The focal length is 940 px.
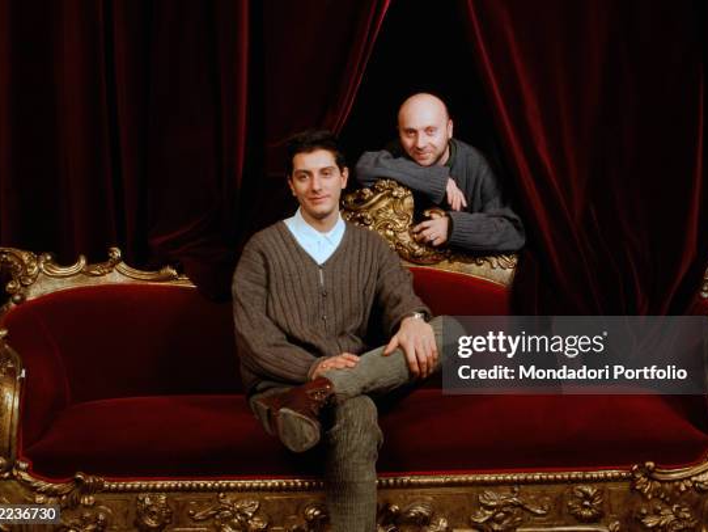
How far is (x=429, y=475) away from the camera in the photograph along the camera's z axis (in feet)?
6.96

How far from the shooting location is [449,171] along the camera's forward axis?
2.82 metres

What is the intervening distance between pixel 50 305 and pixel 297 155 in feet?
2.65

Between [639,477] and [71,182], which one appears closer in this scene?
[639,477]

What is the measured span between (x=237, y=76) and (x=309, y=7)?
299mm

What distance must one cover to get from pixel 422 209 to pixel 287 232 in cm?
65

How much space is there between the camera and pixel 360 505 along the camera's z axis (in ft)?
6.33

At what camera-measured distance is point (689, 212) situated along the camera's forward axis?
2.67 m

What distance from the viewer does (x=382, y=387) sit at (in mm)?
2081

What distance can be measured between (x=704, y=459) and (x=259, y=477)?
1031 millimetres

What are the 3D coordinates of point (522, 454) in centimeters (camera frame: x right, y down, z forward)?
(38, 43, 214)

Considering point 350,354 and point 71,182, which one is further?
point 71,182

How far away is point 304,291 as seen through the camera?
7.53ft

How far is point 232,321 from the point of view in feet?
8.87

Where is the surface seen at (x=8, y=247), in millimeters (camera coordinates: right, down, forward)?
(-1003, -55, 2760)

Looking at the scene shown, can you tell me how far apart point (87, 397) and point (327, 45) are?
3.97 feet

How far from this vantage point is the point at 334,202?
2304 mm

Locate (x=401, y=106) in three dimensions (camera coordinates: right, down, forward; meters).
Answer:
(0.14, -0.48, 2.83)

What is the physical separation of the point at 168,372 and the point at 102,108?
0.80 meters

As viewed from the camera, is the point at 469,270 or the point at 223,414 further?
the point at 469,270

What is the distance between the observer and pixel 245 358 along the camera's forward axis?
2.19 m
